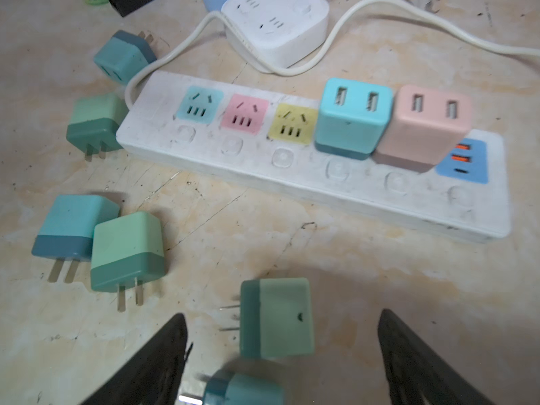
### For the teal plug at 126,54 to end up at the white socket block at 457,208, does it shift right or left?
right

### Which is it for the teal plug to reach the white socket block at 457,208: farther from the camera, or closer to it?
closer

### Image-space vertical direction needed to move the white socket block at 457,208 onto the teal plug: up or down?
up

